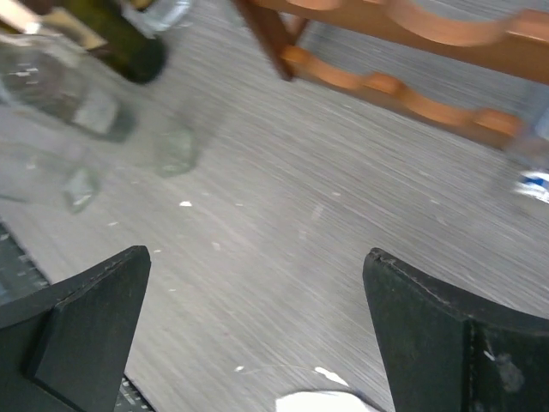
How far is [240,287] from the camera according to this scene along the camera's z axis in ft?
1.234

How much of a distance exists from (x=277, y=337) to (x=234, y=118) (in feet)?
0.787

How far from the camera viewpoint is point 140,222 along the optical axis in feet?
1.434

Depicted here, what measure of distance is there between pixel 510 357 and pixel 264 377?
0.320 meters

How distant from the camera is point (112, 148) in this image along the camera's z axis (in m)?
0.478

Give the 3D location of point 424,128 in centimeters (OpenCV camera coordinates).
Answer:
(13.8, -7.2, 34.7)

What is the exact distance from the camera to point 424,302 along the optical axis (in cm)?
9.6

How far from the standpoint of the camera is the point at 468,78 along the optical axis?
34.1 cm

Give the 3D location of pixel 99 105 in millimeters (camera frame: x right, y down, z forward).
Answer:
(-198, -115, 414)

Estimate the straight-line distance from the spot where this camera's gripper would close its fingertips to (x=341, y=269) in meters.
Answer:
0.212

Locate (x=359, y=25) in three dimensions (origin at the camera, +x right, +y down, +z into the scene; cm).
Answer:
(5.7, -12.0, 24.9)

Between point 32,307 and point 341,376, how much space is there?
0.972 feet

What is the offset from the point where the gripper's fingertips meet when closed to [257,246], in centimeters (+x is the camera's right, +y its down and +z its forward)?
(-0.9, 2.2, 23.0)

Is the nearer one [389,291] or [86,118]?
[389,291]

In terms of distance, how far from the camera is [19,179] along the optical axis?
533 millimetres

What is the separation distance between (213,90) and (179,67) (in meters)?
0.067

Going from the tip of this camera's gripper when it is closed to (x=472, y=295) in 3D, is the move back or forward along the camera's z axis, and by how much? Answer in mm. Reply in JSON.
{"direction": "back", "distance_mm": 52}

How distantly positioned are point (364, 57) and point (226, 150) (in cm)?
17.4

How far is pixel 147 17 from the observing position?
461mm

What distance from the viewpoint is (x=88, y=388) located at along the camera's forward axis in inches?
3.84

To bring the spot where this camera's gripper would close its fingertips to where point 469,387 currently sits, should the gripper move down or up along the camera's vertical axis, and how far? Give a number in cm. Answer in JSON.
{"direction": "down", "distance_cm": 1.7}

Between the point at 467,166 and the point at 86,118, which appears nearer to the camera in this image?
the point at 467,166

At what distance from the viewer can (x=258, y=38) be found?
337 mm

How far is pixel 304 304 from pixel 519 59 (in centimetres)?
24.8

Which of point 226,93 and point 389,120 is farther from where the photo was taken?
point 226,93

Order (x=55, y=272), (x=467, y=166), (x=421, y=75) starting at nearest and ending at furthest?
(x=467, y=166) < (x=421, y=75) < (x=55, y=272)

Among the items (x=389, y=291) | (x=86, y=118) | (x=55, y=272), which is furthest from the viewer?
(x=55, y=272)
